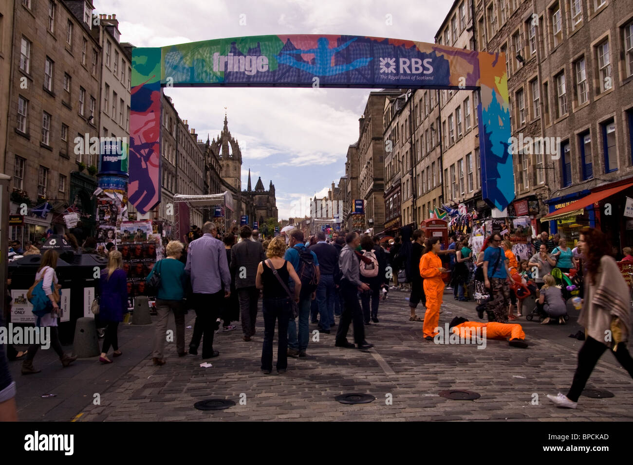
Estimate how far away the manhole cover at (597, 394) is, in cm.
538.3
